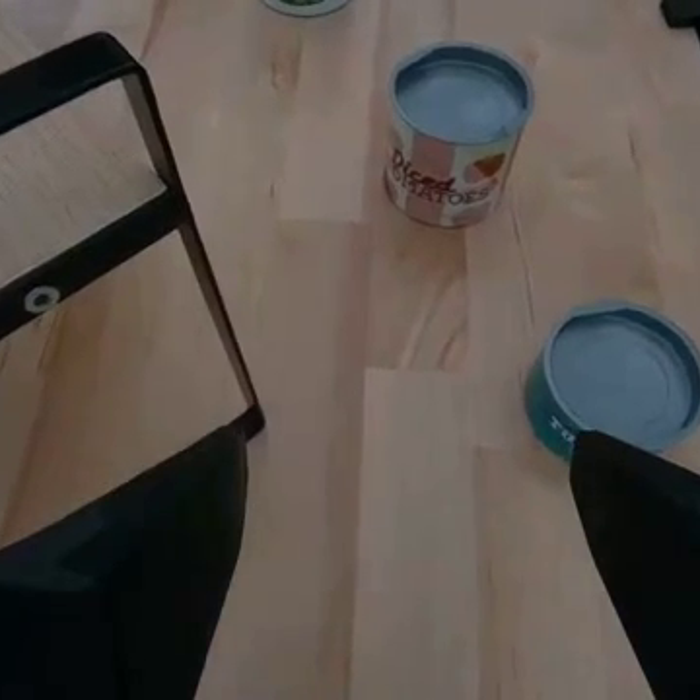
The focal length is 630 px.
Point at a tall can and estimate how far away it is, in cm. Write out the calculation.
Pixel: (463, 94)
Edges: (451, 227), (465, 43)
Size in pixels = √((465 - 451)² + (227 - 43)²) = 185 px
Real size ≈ 8.4 cm
Distance from the camera = focal length × real size / size in pixels = 630 × 8.4 / 185 = 28.6 cm
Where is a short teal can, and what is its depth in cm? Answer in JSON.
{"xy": [619, 382], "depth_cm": 24.7}
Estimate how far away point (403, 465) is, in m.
0.256
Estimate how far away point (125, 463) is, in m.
0.252
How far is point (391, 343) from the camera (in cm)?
28.2
